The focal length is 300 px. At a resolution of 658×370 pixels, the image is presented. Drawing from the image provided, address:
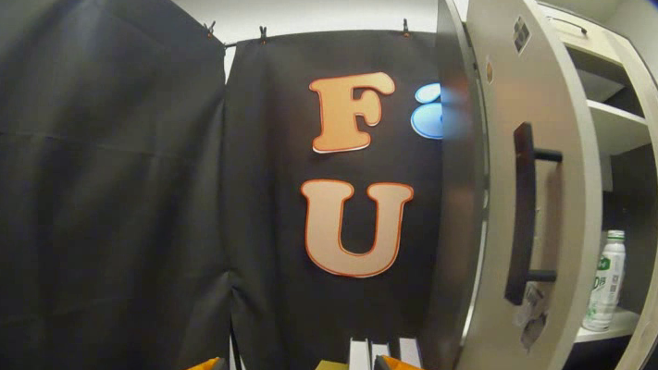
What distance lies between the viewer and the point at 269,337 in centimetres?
81.9

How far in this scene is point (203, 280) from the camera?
0.73 m

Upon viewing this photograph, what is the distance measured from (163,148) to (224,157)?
0.26 metres

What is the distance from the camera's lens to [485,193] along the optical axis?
0.37 m

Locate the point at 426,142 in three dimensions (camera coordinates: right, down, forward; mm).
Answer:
(285, -145, 832)

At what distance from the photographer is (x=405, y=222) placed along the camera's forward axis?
80.5cm

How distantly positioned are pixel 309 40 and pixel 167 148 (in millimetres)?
723

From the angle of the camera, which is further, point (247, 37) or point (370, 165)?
point (247, 37)

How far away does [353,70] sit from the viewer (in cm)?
95.3

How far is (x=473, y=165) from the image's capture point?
15.70 inches

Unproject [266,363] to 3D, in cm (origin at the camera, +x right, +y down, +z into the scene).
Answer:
(-19.6, 66.2, 79.4)

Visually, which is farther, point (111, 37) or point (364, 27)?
point (364, 27)

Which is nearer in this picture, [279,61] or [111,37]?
[111,37]

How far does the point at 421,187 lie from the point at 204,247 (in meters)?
0.65

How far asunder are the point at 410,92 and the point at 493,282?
2.453ft

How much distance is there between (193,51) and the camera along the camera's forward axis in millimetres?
842

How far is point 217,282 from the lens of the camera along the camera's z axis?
0.78m

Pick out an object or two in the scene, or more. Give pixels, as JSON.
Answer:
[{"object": "bottle", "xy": [605, 279]}, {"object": "cabinet shelf", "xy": [617, 327]}, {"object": "dark matt handle", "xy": [524, 212]}]
